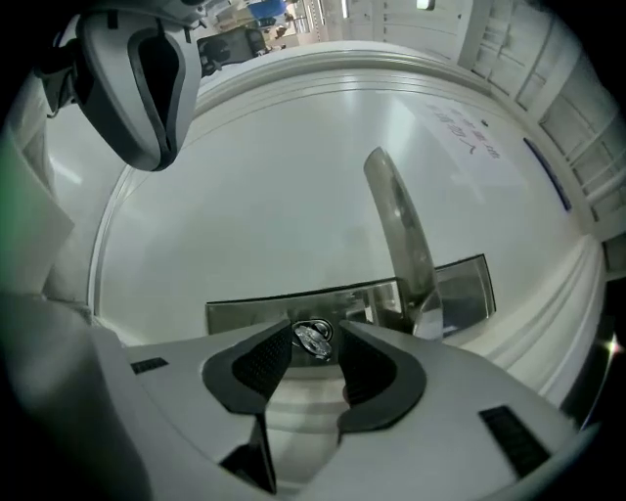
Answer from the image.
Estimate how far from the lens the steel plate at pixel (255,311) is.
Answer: 13.4 centimeters
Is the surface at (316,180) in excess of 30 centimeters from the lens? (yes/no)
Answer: no
